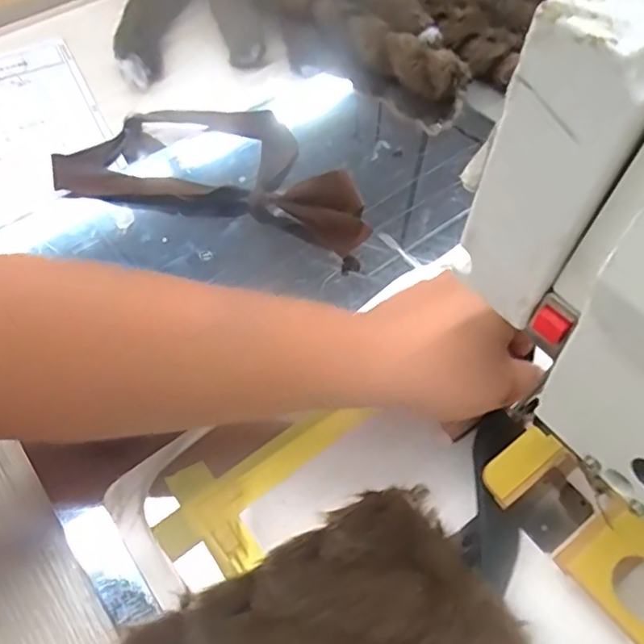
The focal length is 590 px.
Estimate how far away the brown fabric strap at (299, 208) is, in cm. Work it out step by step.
Endpoints: (51, 158), (372, 230)
True span: about 27.4 cm
Span in pixels = sqrt((372 - 51)^2 + (230 - 158)^2) = 329 px
Distance = focal length * true span / span in pixels = 590 * 27.4 / 329 = 49.1 cm
